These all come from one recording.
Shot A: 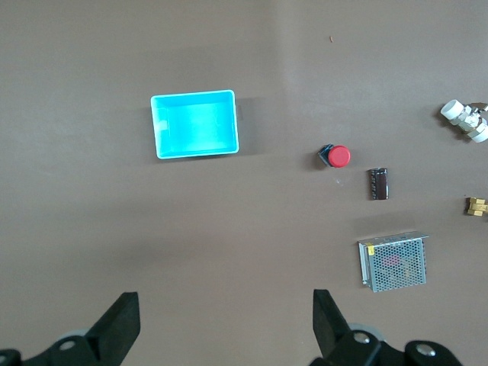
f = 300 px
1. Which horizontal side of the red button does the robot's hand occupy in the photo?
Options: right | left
left
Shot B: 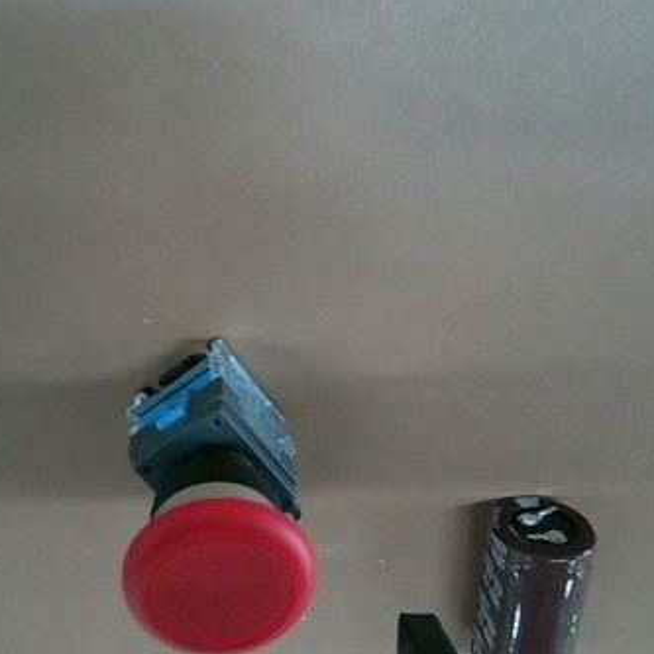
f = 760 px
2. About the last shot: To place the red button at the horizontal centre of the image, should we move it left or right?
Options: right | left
right
